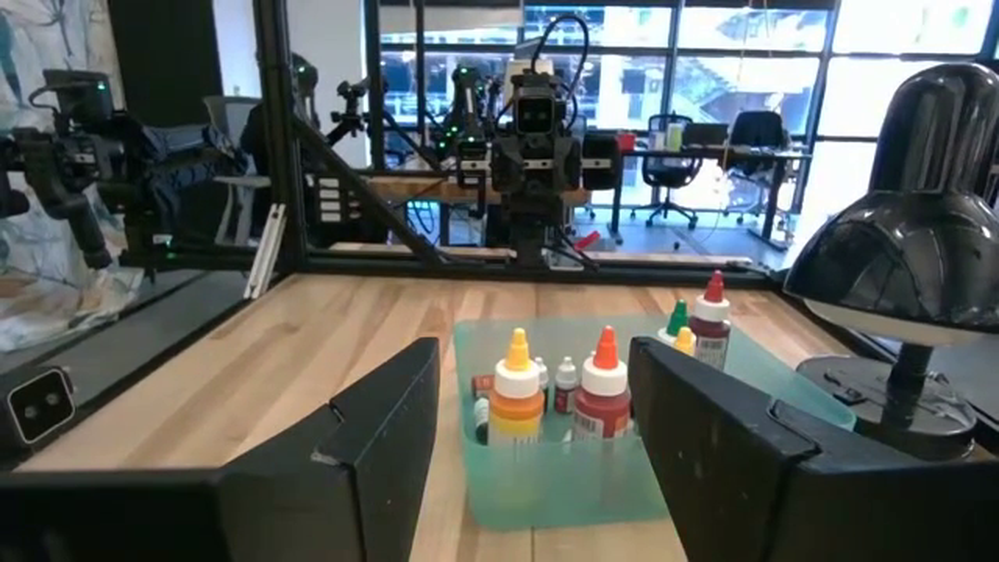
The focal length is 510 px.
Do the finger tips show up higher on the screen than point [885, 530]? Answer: yes
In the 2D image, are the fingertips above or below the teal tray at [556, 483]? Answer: above
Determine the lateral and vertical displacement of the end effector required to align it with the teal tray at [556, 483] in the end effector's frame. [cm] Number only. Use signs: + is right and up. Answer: (+2.3, -16.0)
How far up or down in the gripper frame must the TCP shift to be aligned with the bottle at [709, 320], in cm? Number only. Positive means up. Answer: -12.5
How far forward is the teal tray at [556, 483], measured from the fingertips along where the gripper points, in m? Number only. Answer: 0.140
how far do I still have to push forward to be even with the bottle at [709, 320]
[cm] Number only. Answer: 28.8
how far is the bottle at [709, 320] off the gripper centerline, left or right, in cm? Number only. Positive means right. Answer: +16.5
